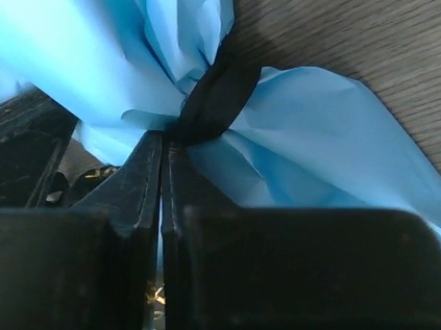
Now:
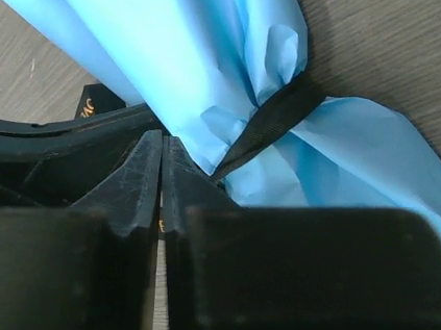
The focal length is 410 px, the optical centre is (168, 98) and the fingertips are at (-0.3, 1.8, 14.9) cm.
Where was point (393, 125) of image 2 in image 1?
[354, 99]
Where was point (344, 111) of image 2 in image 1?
[291, 87]
